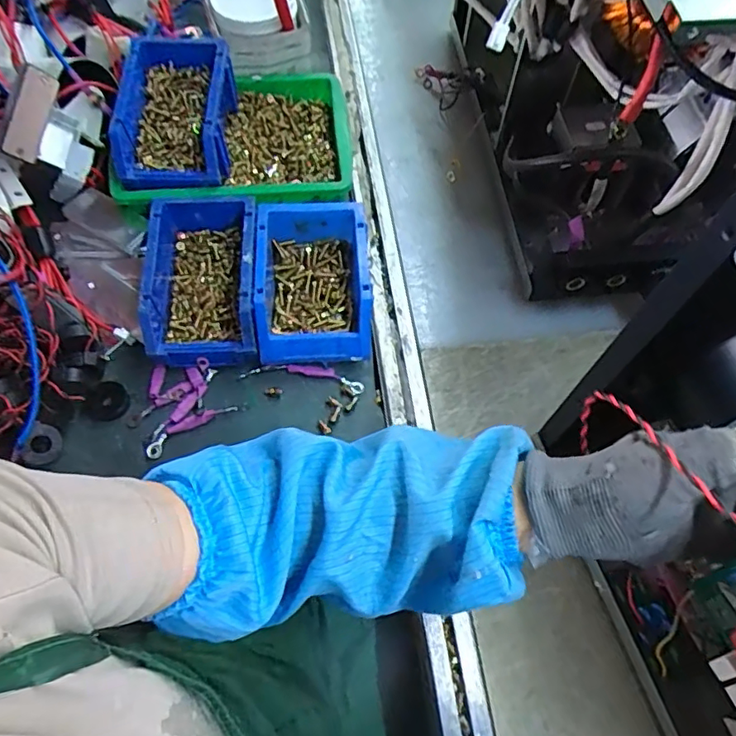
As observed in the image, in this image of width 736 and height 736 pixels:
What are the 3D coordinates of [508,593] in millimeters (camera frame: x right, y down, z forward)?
(75, 121, 298)

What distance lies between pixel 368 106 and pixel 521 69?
243mm

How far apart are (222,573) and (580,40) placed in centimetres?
57.4

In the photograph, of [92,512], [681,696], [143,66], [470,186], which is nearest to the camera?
[92,512]

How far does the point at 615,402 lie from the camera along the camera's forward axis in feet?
0.969

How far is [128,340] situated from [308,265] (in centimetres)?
19.7

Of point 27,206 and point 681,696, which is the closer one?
point 681,696

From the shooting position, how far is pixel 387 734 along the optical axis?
547 mm

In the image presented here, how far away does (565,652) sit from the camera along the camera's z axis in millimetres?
465

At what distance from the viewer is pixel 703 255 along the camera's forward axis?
0.907ft

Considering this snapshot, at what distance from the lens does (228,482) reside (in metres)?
0.325

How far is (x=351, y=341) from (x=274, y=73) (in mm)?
372

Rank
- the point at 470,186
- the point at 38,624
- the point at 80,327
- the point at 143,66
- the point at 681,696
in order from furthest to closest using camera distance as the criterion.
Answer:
1. the point at 470,186
2. the point at 143,66
3. the point at 80,327
4. the point at 681,696
5. the point at 38,624

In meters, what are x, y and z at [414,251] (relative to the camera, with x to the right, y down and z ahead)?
(0.055, -0.138, 0.660)

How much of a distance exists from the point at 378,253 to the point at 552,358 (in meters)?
0.238

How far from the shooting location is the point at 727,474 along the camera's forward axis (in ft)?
0.816

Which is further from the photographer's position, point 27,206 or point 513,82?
point 513,82

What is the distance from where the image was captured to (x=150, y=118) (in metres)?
0.603

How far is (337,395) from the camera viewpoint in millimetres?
545

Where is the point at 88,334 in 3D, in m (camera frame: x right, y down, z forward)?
(-0.270, -0.032, 0.538)

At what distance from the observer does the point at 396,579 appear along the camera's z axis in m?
0.326

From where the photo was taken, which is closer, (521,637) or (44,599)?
(44,599)

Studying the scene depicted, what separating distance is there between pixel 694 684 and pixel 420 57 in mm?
860
